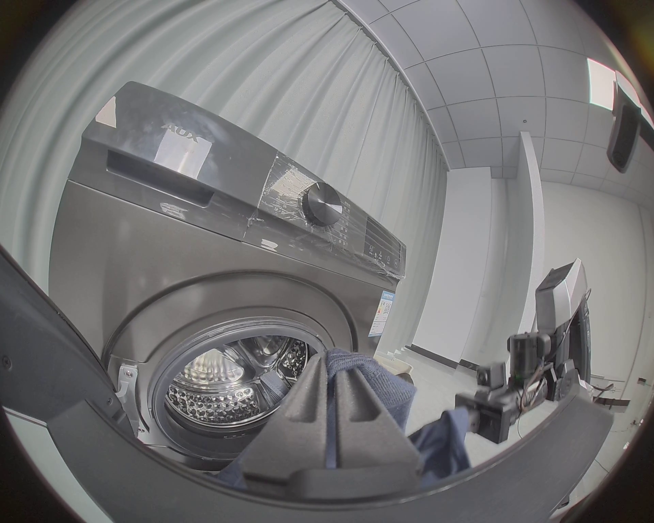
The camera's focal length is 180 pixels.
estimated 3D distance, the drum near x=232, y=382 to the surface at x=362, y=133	1479 mm
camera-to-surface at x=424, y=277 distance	2000 mm
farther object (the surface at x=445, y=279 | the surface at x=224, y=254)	the surface at x=445, y=279
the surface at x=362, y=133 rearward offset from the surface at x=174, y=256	884 mm
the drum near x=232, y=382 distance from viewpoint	449 mm
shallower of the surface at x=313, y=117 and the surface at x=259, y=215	the surface at x=259, y=215
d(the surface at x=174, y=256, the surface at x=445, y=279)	2621 mm
